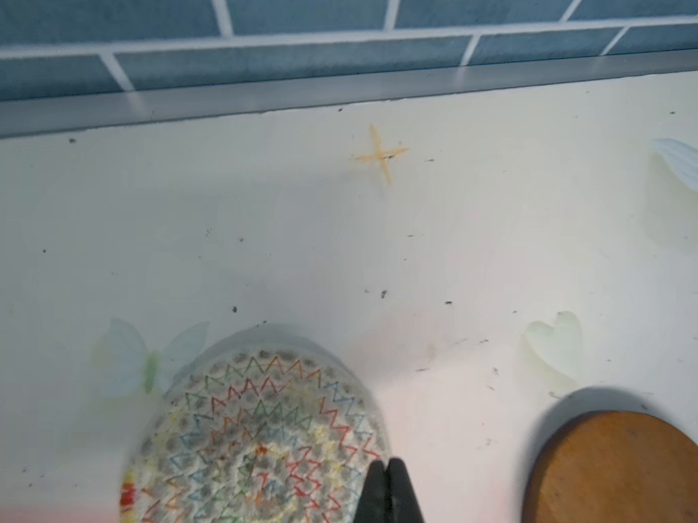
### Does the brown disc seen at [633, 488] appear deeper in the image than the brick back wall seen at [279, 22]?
nope

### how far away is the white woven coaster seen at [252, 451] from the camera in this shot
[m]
The white woven coaster seen at [252, 451] has a depth from the camera of 0.143 m.

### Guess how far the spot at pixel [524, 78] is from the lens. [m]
The distance between the lens and the spot at pixel [524, 78] is 0.227 m.

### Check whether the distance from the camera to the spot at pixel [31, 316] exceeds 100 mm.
yep

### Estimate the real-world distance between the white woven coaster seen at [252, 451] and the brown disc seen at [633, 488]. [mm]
distance from the white woven coaster seen at [252, 451] to the brown disc seen at [633, 488] is roughly 173 mm

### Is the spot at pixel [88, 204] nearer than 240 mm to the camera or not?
yep

